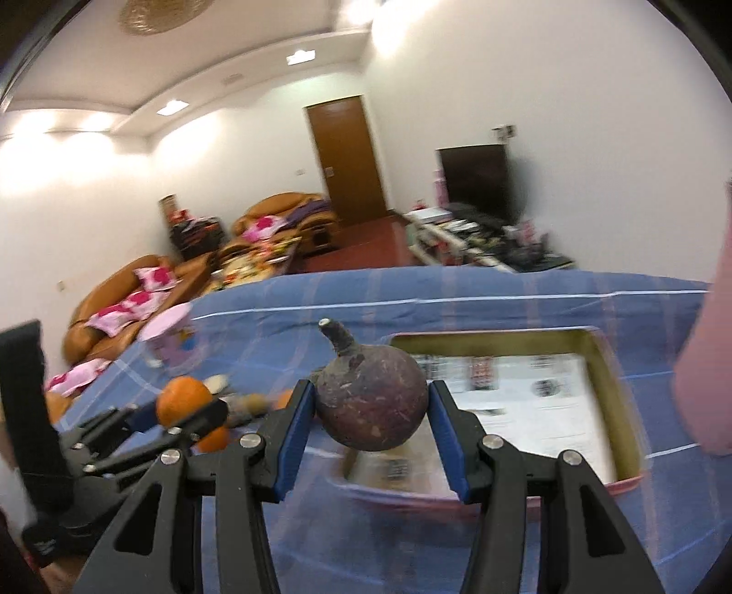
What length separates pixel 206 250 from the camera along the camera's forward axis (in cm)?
348.2

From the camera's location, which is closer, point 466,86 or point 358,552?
point 358,552

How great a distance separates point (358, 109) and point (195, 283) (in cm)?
341.7

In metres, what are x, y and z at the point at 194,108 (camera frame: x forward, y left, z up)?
(2.847, 2.727, 3.220)

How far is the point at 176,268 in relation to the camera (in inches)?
118.93

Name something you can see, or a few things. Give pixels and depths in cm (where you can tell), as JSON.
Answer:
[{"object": "mangosteen", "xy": [372, 397], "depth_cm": 9.8}, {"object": "mug", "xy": [167, 341], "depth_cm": 33.1}, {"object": "tin", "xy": [608, 389]}, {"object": "cloth", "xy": [457, 287], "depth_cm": 28.6}, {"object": "orange", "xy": [182, 400], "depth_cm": 14.1}]

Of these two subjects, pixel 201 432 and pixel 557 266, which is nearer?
pixel 201 432

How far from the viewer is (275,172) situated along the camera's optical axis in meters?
3.700

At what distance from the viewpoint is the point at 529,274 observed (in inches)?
10.33

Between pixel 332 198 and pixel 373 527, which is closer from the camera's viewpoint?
pixel 373 527

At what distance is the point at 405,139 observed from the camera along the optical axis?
2715mm

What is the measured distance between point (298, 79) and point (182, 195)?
8.436 ft

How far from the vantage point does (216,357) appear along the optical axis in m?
0.377

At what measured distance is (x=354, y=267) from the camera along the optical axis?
279.4 cm

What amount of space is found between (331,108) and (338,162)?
3.008ft

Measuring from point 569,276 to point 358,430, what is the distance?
0.275 metres

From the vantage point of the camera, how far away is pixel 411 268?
1.069 ft

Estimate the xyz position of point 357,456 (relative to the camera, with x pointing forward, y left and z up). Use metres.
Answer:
(0.191, 0.009, -0.106)
